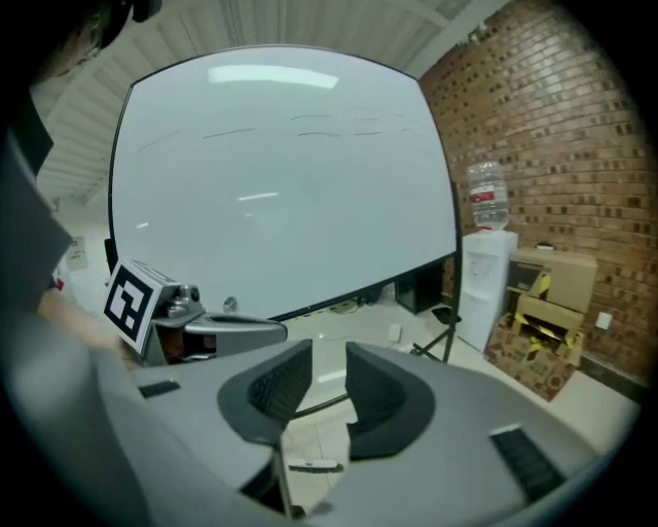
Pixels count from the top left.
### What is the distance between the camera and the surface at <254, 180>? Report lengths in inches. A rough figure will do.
That's 12in.

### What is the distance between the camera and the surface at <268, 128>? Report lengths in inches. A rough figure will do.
That's 12in.

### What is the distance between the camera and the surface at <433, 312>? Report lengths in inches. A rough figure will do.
That's 44in.

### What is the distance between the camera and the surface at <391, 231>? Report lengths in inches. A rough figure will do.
That's 17in.

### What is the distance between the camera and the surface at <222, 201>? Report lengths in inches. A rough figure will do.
That's 11in.

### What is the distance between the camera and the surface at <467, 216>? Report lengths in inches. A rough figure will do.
That's 42in.

